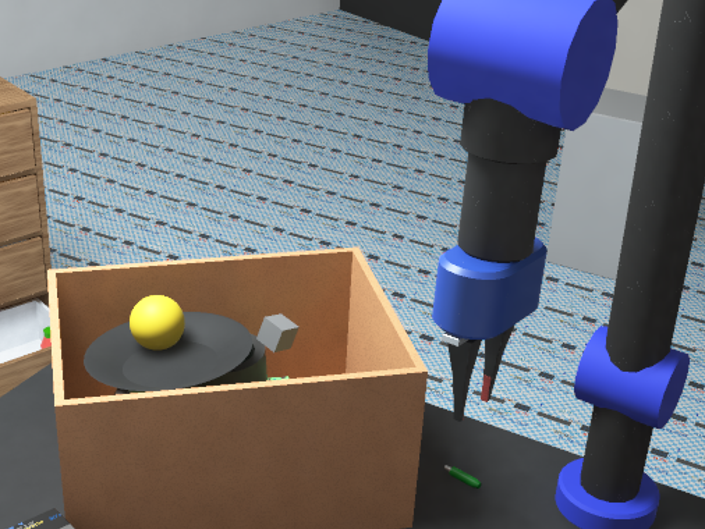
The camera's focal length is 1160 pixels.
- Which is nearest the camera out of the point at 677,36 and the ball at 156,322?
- the point at 677,36
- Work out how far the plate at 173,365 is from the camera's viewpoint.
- 1.36 meters
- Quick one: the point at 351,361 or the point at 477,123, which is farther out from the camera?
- the point at 351,361
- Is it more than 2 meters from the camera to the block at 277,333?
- no
